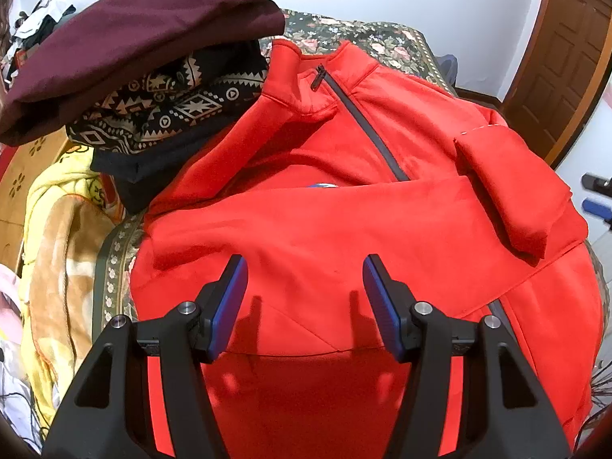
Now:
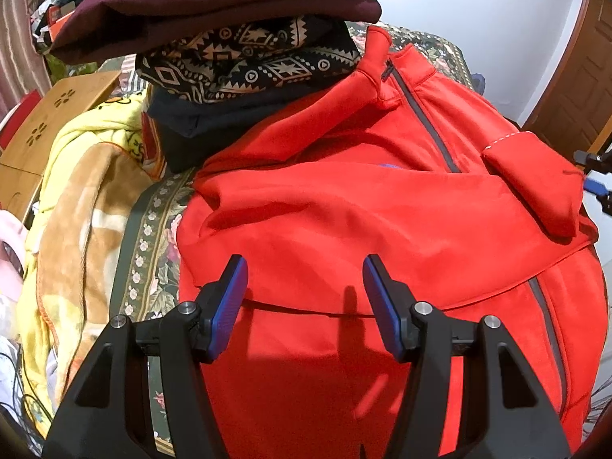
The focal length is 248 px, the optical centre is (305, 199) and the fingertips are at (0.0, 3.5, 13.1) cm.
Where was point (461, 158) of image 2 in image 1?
[409, 160]
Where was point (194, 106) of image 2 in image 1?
[127, 157]
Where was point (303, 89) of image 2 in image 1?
[223, 121]
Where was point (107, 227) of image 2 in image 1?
[79, 274]
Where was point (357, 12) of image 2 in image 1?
[251, 30]
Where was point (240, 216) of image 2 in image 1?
[174, 259]
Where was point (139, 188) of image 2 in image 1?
[102, 233]
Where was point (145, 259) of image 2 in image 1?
[112, 300]
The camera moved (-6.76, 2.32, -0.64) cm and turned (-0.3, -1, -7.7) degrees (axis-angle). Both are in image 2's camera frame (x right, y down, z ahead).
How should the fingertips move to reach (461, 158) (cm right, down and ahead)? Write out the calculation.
Match in image 1: (409, 160)
Lens distortion: too large to triangulate
Estimated depth ≈ 25.4 cm
Right of the camera ≈ 19.0 cm
Down from the camera ≈ -5.0 cm
Offset = (right, down, depth) - fingertips = (19.0, -5.0, 25.4) - (0.0, 3.5, 13.1) = (19.0, -8.5, 12.3) cm
Between the fingers? no
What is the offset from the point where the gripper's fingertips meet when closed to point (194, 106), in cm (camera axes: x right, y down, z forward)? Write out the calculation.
Match in image 1: (127, 157)
Lens distortion: too large to triangulate
Estimated depth ≈ 22.7 cm
Right of the camera ≈ -11.6 cm
Down from the camera ≈ -9.6 cm
Offset = (right, down, depth) - fingertips = (-11.6, -9.6, 22.7) - (0.0, 3.5, 13.1) = (-11.6, -13.1, 9.6) cm
Between the fingers? no
